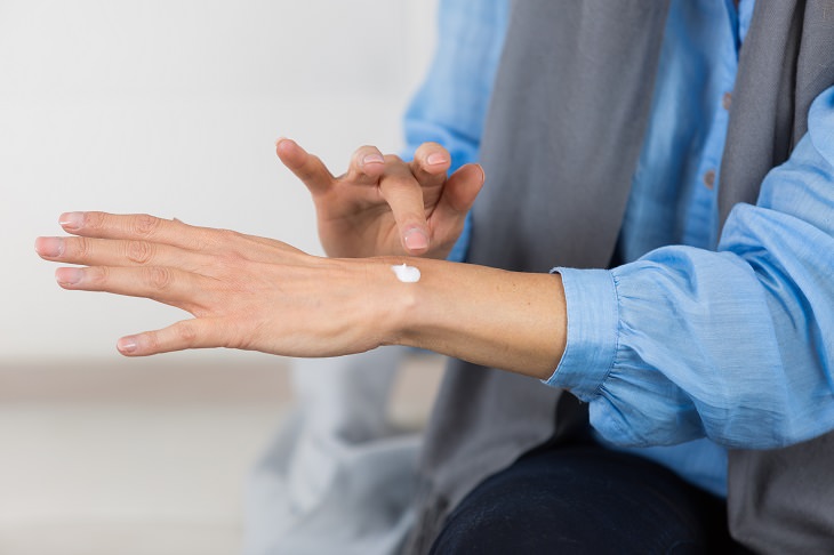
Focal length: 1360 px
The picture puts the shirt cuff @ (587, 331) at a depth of 69.3 centimetres.
